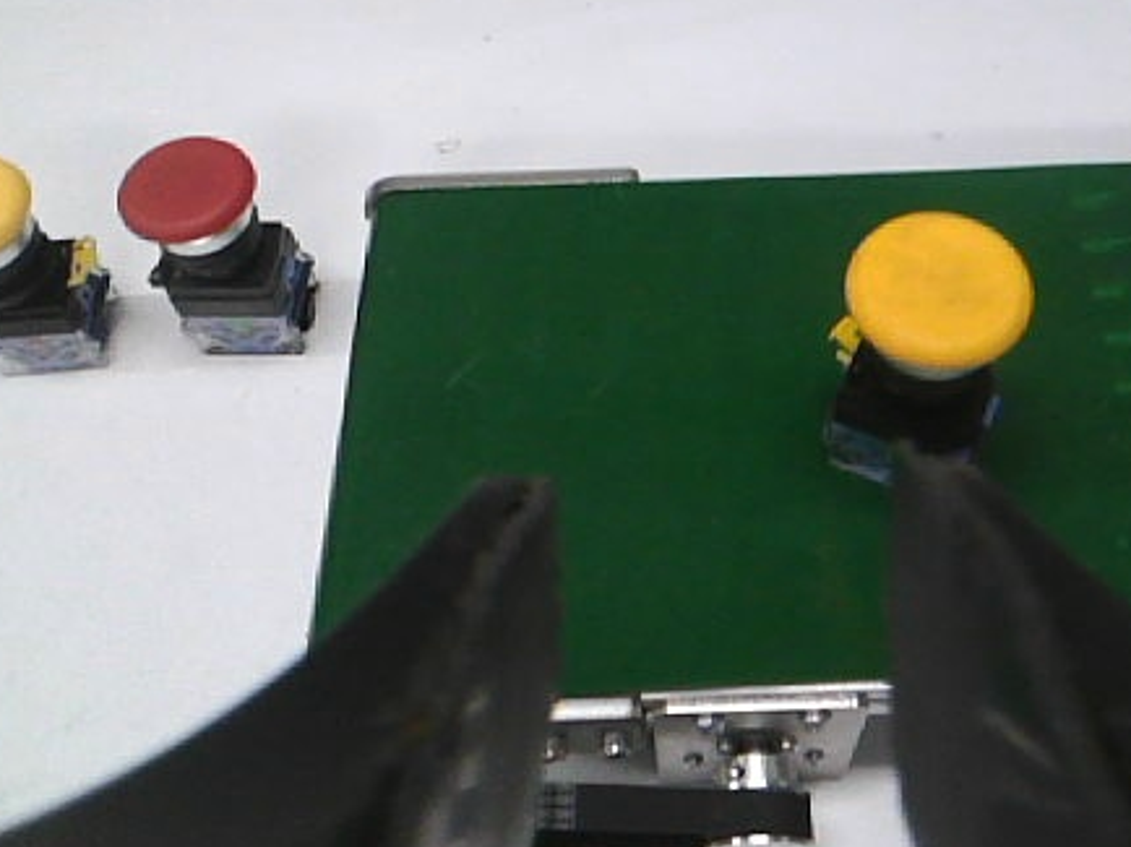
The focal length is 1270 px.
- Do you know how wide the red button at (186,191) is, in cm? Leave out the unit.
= 3.7
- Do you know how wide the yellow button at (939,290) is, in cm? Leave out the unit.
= 3.9
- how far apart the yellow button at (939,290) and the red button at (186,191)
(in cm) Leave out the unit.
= 22.0
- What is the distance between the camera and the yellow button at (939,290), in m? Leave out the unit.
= 0.279
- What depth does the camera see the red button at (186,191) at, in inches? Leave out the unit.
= 14.4
